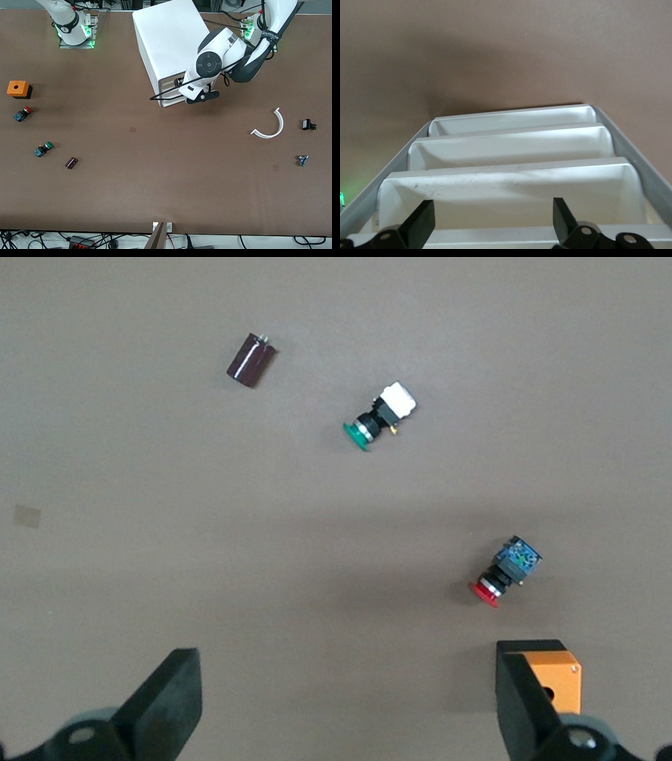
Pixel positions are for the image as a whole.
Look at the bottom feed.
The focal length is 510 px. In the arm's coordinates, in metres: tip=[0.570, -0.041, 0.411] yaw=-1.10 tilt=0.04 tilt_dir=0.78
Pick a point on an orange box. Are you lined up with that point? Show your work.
Orange box: at (552, 671)
Spot straight below the gripper: (378, 504)
Gap right in the image: about 0.181 m
Gap up in the image: about -0.174 m
Image right, in the arm's axes = (cos(yaw), sin(yaw)) = (cos(-1.10), sin(-1.10)) = (0.454, -0.891)
Image up, in the arm's axes = (-sin(yaw), cos(yaw)) = (0.891, 0.454)
Move = gap right * image right + gap up * image up = 0.181 * (0.454, -0.891) + (-0.174) * (0.891, 0.454) = (-0.073, -0.240) m
New position = tip + move = (0.570, -0.041) + (-0.073, -0.240) = (0.497, -0.281) m
Length of the move = sqrt((-0.073)^2 + (-0.240)^2) = 0.251 m
Lined up (within 0.02 m)? 0.251 >= 0.02, so no
